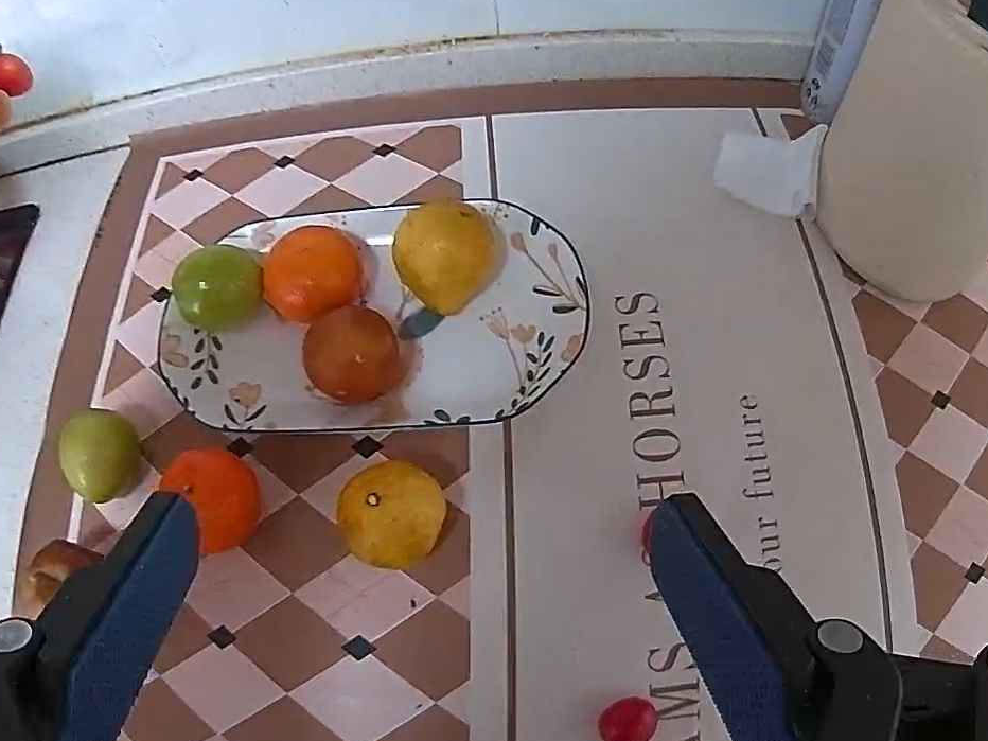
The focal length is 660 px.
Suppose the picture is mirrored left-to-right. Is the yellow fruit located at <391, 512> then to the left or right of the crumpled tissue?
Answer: right
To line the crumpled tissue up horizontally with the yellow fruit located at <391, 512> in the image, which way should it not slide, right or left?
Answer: right
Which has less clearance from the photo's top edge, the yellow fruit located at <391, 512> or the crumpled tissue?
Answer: the crumpled tissue
